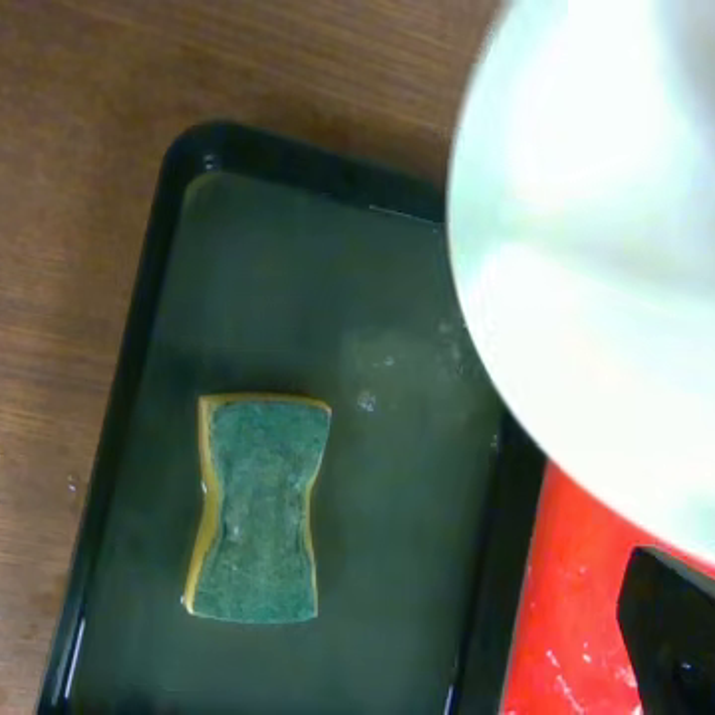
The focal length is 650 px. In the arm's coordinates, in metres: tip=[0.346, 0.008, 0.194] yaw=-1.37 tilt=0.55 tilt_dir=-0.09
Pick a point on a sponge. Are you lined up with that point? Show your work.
Sponge: at (263, 429)
Where the gripper would land: (231, 466)
Error right in the image ≈ 0.013 m
Error up in the image ≈ 0.016 m
Image right, in the arm's axes = (cos(yaw), sin(yaw)) = (cos(-1.37), sin(-1.37)) = (0.199, -0.980)
Image up, in the arm's axes = (-sin(yaw), cos(yaw)) = (0.980, 0.199)
Move = error right * image right + error up * image up = 0.013 * (0.199, -0.980) + 0.016 * (0.980, 0.199) = (0.018, -0.010) m
Goal = tip + move = (0.346, 0.008) + (0.018, -0.010) = (0.364, -0.002) m
Length of the move = sqrt(0.018^2 + (-0.010)^2) = 0.021 m
Lined up (within 0.02 m)? 0.021 >= 0.02, so no
